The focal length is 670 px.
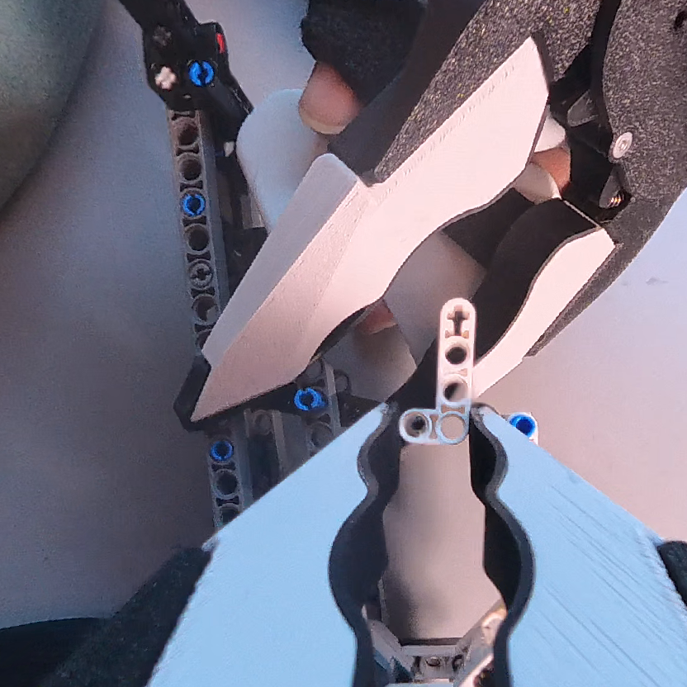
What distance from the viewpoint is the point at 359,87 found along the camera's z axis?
15.0 cm

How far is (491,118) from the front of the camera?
0.136 m

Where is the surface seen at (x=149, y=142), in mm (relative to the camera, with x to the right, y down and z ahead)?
(-59, -60, 246)

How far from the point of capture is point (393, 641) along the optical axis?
149mm

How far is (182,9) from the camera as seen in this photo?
16.3 cm

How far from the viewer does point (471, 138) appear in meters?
0.137

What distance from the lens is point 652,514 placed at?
0.695 feet

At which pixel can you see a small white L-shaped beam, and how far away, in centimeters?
(455, 368), 14.3 centimeters

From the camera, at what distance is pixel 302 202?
5.47 inches

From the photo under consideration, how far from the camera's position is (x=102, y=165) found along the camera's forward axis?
0.243 m
